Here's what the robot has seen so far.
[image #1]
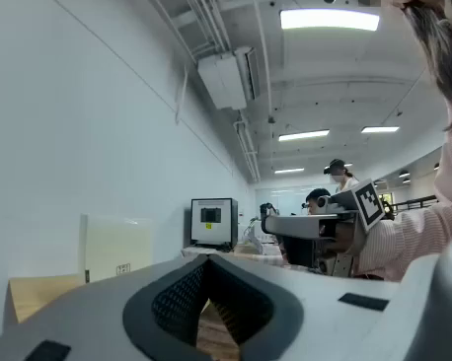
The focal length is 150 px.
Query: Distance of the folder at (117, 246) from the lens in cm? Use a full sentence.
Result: The folder at (117, 246) lies at roughly 31.9 cm from the camera.
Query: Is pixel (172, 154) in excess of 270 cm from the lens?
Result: No
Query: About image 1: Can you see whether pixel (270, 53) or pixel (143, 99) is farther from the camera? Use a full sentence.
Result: Of the two, pixel (270, 53) and pixel (143, 99), the farther is pixel (270, 53).
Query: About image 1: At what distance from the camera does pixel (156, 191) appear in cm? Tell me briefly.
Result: The camera's distance to pixel (156, 191) comes out to 108.9 cm.
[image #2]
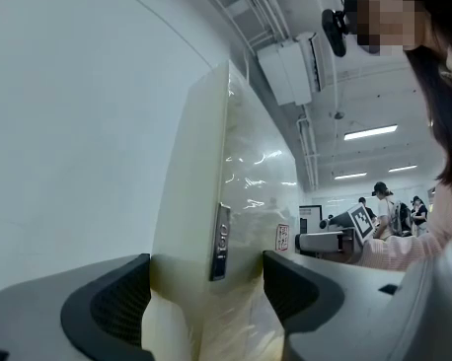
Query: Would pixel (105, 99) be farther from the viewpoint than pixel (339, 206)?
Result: No
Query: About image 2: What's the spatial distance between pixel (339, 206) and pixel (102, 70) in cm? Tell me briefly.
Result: Straight-line distance, pixel (339, 206) to pixel (102, 70): 653.9 cm.
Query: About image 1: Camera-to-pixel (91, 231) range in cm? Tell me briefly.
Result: The z-distance from the camera to pixel (91, 231) is 26.1 cm.
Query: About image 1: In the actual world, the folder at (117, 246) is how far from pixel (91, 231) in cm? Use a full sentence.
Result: A string stretched from the folder at (117, 246) to pixel (91, 231) would measure 8.4 cm.
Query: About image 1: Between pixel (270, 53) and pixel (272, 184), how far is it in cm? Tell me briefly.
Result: The 3D distance between pixel (272, 184) and pixel (270, 53) comes to 480.4 cm.
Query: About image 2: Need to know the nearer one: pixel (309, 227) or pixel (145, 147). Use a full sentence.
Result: For pixel (309, 227) versus pixel (145, 147), closer to the camera is pixel (145, 147).
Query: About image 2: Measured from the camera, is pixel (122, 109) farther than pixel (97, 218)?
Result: Yes
